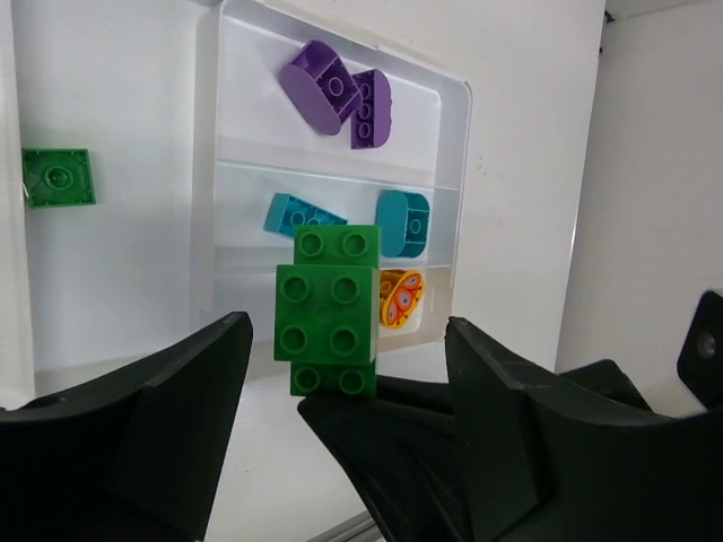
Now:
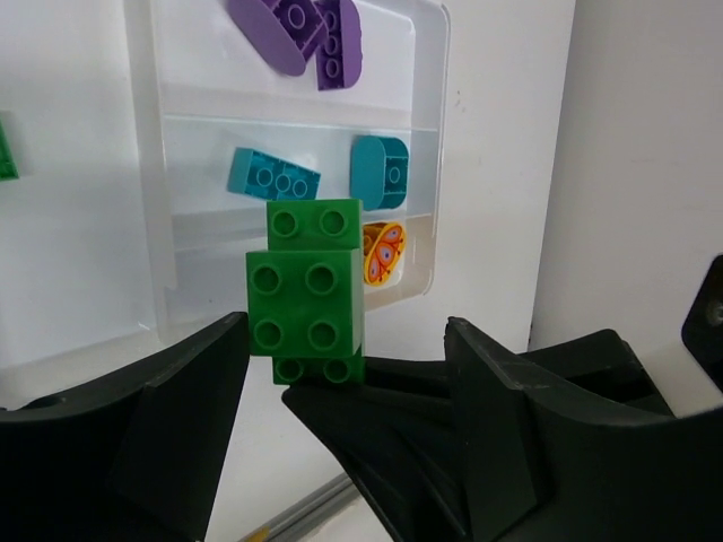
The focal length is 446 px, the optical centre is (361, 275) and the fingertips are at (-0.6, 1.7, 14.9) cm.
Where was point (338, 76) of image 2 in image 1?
[369, 137]
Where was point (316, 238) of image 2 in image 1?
[339, 258]
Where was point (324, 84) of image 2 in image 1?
[357, 143]
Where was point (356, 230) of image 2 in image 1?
[375, 254]
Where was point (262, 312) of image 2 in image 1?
[289, 318]
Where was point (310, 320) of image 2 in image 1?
[332, 326]
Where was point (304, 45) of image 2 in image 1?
[340, 110]
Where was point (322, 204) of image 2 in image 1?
[346, 229]
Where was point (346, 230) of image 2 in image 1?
[366, 252]
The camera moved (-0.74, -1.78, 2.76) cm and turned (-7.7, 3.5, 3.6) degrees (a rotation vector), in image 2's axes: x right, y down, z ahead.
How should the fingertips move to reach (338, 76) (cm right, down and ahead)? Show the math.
In image 1: (369, 137)
Lens distortion: small
With the camera's turn undone = (369, 137) rotated by (7.7, -3.5, -3.6) degrees = (330, 68)
Parallax in x = 330 - 338 = -8 px, too small to triangulate
Estimated depth ≈ 33.7 cm
Right of the camera ≈ -1.8 cm
Down from the camera ≈ -15.2 cm
Offset = (right, down, depth) - fingertips = (-1.8, -15.2, 33.7) - (-0.6, 1.7, 14.9) = (-1.2, -16.9, 18.8) cm
Would closing now pinch that exact spot? no
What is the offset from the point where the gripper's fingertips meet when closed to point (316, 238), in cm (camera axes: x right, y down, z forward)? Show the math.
In image 1: (339, 258)
Lens distortion: small
With the camera's turn undone = (339, 258) rotated by (7.7, -3.5, -3.6) degrees = (308, 199)
Parallax in y = 199 - 238 = -39 px
Pixels from centre = 199 - 275 = -76 px
Depth = (focal length × move down - pixels from centre × move ahead) / parallax = (446 × (-1.78) - (-76) × 2.76) / (-39) = (-793.88 - (-209.76)) / (-39) = -584.12 / (-39) = 15.0 cm
Right of the camera = (x - centre x) × depth / focal length = (316 - 361) × 15.0 / 446 = -1.5 cm
Down from the camera = (y - centre y) × depth / focal length = (238 - 275) × 15.0 / 446 = -1.2 cm
Offset = (right, down, depth) - fingertips = (-1.5, -1.2, 15.0) - (-0.6, 1.7, 14.9) = (-0.9, -2.9, 0.1) cm
Would closing now pinch that exact spot? no
